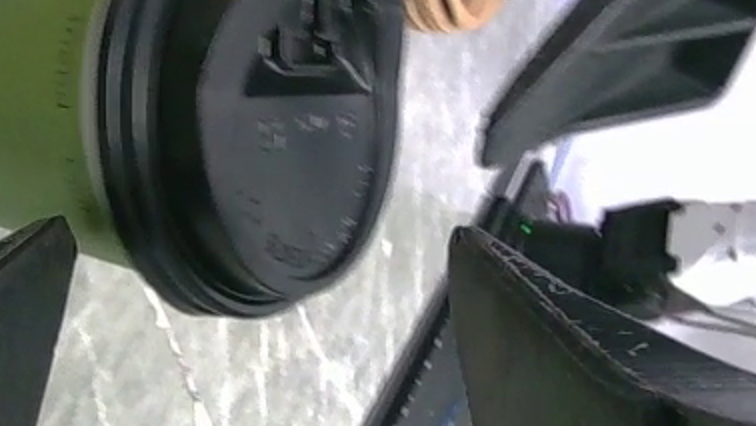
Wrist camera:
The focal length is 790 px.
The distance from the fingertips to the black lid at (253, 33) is 3.9 centimetres.
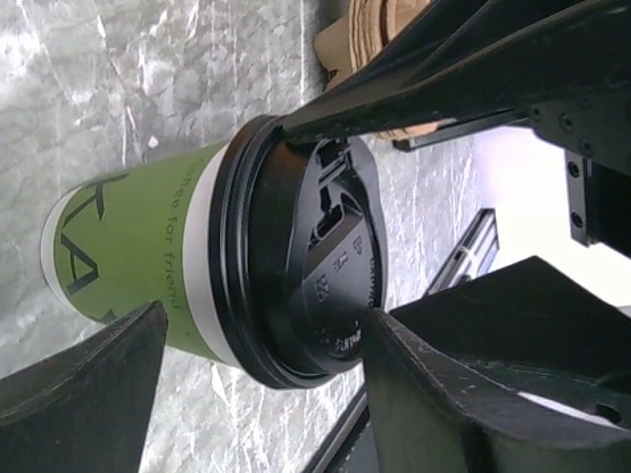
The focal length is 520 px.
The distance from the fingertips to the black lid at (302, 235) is 2.6 centimetres.
